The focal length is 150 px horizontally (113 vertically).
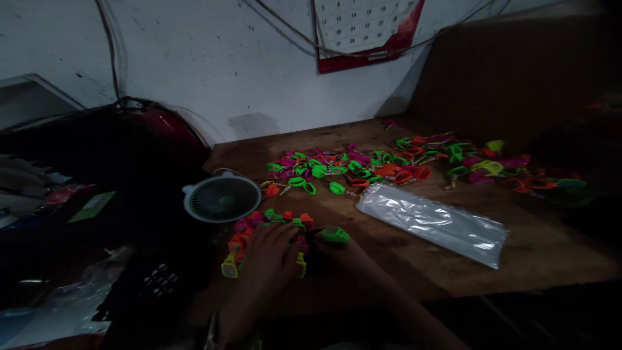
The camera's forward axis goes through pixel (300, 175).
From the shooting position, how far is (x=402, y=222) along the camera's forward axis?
0.384 metres

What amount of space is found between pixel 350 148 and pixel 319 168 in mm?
217

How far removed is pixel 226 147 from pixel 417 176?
886 millimetres

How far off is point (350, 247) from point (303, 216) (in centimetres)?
11.5

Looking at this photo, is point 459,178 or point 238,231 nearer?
point 238,231

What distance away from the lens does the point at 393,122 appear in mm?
784

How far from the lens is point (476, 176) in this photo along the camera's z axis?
45.0 centimetres

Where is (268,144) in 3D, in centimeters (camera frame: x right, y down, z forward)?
(-16.8, -21.9, 80.9)

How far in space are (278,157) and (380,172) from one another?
418 mm

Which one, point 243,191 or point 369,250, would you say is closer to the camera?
point 369,250

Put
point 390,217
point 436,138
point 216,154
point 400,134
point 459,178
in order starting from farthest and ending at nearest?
point 216,154 → point 400,134 → point 436,138 → point 459,178 → point 390,217

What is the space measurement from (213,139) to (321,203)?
0.808 meters

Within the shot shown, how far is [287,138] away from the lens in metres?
0.835

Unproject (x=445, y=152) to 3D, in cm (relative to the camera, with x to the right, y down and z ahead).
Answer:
(51.4, -11.1, 54.1)

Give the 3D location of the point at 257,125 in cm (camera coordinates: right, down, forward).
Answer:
(-23.1, -37.0, 83.9)

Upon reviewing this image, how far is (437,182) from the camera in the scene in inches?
18.58

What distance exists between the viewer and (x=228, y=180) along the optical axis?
15.96 inches

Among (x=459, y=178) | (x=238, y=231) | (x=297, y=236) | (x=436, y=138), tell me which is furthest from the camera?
(x=436, y=138)

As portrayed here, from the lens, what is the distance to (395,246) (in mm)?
355

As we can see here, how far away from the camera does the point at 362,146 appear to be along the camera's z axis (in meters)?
0.678

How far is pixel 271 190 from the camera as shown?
51.2 cm

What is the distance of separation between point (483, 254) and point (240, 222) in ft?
1.673

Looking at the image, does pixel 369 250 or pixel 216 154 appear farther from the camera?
pixel 216 154
